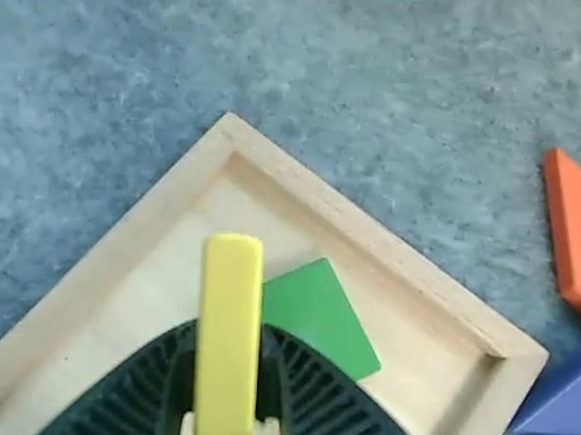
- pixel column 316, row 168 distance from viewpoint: 19.4 cm
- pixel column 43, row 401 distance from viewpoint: 15.6 cm
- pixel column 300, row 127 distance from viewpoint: 19.8 cm
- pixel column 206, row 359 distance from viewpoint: 9.7 cm
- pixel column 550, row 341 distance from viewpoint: 18.2 cm
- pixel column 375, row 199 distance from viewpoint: 19.2 cm
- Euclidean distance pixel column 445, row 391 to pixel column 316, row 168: 7.8 cm
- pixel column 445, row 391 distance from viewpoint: 17.2 cm
